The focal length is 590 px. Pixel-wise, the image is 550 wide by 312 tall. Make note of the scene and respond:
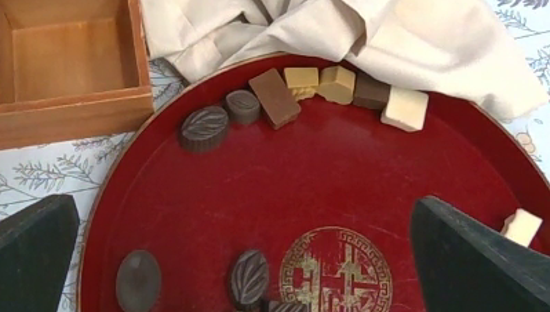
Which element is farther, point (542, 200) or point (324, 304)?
point (542, 200)

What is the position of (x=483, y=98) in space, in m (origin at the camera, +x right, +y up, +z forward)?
(0.137, 0.038, 0.394)

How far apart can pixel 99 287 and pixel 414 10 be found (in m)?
0.274

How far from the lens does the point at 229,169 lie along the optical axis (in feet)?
1.250

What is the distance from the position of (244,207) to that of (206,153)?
0.141 feet

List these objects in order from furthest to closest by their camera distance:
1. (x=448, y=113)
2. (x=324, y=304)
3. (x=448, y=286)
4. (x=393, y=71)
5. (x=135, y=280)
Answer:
(x=448, y=113) → (x=393, y=71) → (x=324, y=304) → (x=135, y=280) → (x=448, y=286)

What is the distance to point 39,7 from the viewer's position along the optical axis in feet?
1.248

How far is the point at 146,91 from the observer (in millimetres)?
345

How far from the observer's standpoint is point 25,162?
0.368m

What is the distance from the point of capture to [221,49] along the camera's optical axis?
396 mm

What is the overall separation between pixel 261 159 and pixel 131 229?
93mm

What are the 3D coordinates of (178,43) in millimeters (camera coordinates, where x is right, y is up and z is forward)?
(-63, 74, 383)

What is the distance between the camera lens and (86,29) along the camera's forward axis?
1.328 feet

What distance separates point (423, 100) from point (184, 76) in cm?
16.2

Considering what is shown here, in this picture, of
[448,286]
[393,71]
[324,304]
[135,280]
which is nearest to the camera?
[448,286]

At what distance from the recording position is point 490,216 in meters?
0.395

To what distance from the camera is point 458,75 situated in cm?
38.4

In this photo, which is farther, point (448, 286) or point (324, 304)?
point (324, 304)

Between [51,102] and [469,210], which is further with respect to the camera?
[469,210]

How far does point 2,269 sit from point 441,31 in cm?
36.4

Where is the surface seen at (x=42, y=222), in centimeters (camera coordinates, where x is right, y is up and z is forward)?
(-5.0, -1.4, 12.5)

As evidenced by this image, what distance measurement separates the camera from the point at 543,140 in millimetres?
429

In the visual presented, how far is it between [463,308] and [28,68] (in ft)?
1.146
